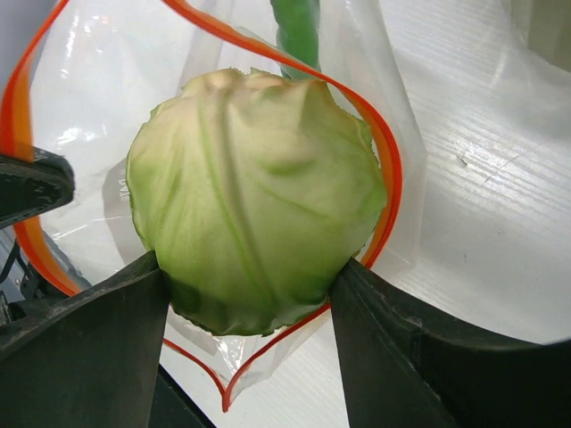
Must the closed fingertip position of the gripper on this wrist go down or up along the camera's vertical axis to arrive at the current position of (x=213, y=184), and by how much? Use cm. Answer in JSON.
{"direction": "up", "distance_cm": 2.6}

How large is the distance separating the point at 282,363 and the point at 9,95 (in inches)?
10.65

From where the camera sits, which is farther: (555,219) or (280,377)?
(280,377)

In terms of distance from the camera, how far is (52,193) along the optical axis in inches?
5.73

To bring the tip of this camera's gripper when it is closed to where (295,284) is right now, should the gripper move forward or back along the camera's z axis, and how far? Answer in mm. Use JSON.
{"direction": "back", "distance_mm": 30}

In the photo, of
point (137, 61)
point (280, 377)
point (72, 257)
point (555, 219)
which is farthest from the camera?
point (72, 257)

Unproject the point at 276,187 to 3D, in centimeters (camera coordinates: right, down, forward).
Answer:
(-0.3, -0.7, 11.0)

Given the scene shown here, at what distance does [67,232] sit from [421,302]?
46.3 cm

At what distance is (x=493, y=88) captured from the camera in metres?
0.252

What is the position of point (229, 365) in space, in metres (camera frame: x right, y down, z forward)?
(-0.050, 0.135, 0.341)

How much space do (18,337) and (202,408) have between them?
1.116ft

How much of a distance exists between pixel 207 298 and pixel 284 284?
24 mm

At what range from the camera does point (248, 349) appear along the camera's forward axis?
333mm

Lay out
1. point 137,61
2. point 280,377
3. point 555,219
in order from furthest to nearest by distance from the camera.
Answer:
1. point 137,61
2. point 280,377
3. point 555,219

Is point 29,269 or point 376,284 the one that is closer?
point 376,284

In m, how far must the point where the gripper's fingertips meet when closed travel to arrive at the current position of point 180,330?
0.254

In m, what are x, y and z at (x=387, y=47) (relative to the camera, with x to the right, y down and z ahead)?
(0.073, -0.120, 0.281)

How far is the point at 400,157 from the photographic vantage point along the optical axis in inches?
10.56

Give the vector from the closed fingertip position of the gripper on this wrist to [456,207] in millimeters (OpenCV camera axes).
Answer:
(126, -22, 113)

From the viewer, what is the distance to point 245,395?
1.100 feet

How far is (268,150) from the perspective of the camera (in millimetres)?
109

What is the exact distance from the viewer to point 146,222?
12.1 centimetres

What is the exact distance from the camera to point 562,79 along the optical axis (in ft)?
0.777

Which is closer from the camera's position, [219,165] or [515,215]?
[219,165]

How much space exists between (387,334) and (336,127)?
0.063 meters

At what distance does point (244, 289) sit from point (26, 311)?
369 millimetres

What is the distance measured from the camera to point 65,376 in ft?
0.204
